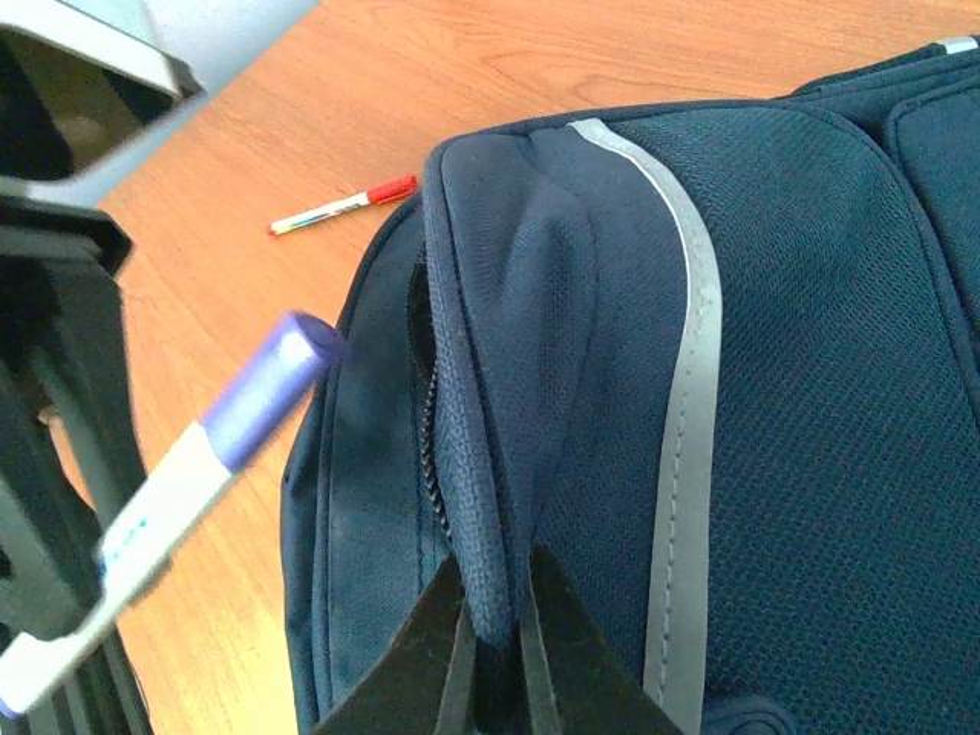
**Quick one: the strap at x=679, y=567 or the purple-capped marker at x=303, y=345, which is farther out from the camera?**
Looks like the strap.

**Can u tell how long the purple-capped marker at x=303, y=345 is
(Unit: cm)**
Probably 3 centimetres.

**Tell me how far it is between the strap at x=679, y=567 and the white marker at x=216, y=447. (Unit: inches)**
Looks like 4 inches.

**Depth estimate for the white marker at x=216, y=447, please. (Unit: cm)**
Its depth is about 11 centimetres.

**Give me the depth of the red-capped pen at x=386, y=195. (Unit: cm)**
Close to 48 centimetres.

